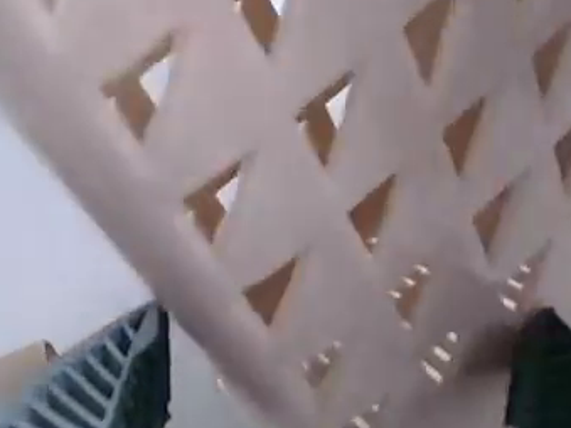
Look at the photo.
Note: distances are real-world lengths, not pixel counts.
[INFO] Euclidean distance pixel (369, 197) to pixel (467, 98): 0.018 m
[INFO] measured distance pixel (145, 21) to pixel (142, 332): 0.061 m
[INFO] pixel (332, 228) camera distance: 0.100 m
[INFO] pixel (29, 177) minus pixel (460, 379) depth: 0.149 m
